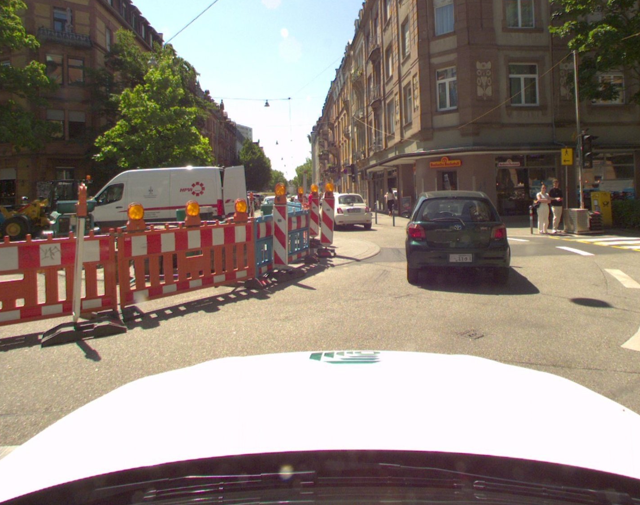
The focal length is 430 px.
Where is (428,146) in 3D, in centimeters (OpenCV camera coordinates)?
(526, -505, 2028)

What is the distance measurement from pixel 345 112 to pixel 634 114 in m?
40.5

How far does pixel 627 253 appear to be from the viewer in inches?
373

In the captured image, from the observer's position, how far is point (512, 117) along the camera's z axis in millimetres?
18532

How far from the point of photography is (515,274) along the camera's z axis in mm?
6740

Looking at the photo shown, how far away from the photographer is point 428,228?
6764 millimetres

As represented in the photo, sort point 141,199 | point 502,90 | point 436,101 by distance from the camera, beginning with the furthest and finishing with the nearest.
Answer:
1. point 436,101
2. point 502,90
3. point 141,199

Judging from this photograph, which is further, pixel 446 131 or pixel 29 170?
pixel 29 170

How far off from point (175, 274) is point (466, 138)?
15218mm

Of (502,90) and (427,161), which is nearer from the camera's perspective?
(502,90)

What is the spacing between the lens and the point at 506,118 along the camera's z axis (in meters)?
18.4

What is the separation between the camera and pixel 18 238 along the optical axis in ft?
61.5

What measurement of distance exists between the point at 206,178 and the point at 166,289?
10.8 m

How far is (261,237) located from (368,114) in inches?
1272

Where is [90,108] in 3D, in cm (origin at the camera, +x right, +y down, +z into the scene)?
(-1556, -969, 2910)

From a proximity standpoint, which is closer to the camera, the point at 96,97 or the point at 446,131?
the point at 446,131

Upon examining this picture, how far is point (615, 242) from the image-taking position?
37.9 feet

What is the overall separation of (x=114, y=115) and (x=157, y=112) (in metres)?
6.30

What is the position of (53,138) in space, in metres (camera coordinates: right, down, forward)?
(-15.32, -6.52, 25.08)

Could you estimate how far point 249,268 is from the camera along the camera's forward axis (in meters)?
7.31

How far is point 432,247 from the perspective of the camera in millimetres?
6790

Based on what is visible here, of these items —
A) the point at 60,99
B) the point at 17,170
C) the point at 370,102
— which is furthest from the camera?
the point at 370,102

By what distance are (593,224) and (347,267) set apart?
33.2ft
